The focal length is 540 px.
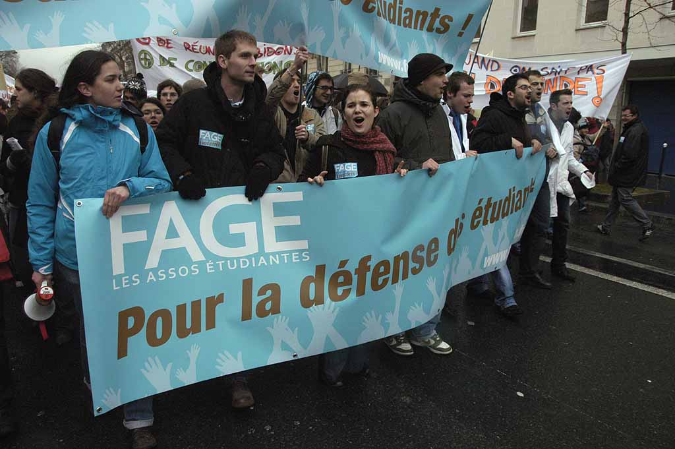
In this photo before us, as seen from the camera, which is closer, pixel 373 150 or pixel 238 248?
pixel 238 248

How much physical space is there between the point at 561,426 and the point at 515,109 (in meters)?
2.62

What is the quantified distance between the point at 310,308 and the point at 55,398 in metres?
1.61

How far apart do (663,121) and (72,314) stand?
58.6ft

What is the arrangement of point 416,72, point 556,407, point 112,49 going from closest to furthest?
point 556,407 → point 416,72 → point 112,49

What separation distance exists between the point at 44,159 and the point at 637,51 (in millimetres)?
16695

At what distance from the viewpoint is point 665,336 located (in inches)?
158

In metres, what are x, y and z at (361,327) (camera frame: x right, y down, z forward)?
(0.14, 0.59, 3.07)

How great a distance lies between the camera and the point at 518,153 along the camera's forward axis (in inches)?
161

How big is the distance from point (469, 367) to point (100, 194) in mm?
2466

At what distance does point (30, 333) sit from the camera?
4043 millimetres

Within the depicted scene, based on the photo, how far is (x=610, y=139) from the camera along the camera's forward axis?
1220cm

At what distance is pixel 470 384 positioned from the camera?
129 inches

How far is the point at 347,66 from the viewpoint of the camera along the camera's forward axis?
2338 centimetres

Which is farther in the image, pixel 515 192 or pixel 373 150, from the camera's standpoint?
pixel 515 192

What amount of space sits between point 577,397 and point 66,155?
3025 mm

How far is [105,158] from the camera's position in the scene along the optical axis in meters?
2.46

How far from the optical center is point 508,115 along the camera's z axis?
4500mm

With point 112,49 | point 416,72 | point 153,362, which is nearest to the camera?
point 153,362

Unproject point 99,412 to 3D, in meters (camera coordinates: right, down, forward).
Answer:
(-1.04, 0.82, 2.35)

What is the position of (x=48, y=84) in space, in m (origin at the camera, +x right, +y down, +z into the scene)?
(-2.17, -1.05, 4.02)

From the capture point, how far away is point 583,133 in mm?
11180

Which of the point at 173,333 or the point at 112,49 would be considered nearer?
the point at 173,333
